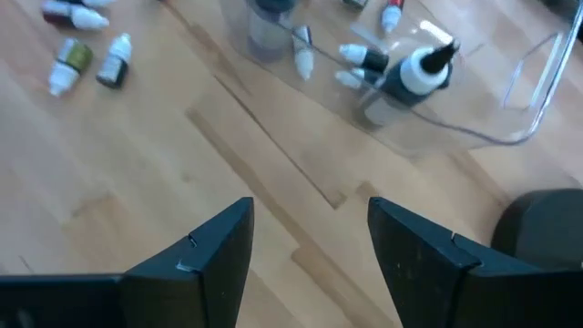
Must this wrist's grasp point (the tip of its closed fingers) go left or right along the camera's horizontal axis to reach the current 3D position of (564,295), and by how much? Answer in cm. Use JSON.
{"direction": "right", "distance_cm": 2.7}

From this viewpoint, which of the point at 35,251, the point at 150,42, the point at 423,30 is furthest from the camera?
the point at 423,30

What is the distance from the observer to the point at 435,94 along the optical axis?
30.8cm

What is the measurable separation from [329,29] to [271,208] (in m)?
0.188

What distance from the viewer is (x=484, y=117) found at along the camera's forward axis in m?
0.312

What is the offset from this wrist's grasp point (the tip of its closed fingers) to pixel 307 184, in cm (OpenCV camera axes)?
(0.5, 0.1, 16.1)

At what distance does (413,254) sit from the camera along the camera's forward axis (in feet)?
0.256

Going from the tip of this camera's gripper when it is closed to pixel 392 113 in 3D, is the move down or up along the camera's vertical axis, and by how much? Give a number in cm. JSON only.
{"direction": "up", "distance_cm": 5.8}

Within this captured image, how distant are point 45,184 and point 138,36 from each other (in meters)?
0.149

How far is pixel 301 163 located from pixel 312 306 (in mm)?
124

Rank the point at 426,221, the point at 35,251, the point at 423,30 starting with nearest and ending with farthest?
the point at 426,221
the point at 35,251
the point at 423,30

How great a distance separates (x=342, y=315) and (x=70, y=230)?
23.5 centimetres

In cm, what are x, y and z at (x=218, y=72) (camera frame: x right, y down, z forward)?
(-6.7, -8.5, 27.6)

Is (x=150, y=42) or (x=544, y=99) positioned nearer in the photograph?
(x=150, y=42)

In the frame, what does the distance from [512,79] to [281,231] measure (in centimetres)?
30.4

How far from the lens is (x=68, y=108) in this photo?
0.250 metres

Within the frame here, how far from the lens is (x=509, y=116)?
0.317 meters

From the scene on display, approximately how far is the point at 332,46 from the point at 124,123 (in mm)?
209

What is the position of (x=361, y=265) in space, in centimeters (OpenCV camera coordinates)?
(6.3, 9.1, 26.5)

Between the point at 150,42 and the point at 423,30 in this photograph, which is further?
the point at 423,30

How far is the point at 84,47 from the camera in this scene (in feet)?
0.813

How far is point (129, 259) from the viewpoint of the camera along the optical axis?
23.7 centimetres

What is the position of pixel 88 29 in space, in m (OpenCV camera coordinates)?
(-0.181, -0.120, 0.264)

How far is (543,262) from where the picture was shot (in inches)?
10.40

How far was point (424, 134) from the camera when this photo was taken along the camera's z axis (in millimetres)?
298

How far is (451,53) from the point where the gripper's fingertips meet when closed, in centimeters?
14.1
